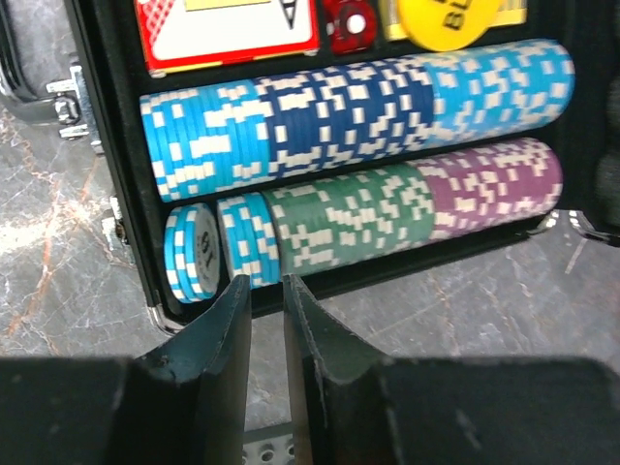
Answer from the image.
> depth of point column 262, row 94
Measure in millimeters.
147mm.
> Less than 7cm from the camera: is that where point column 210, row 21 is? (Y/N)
N.
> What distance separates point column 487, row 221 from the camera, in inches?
7.7in.
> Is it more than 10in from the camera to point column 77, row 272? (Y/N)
N.
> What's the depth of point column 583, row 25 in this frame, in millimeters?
188mm.
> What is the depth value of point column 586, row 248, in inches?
11.6in.
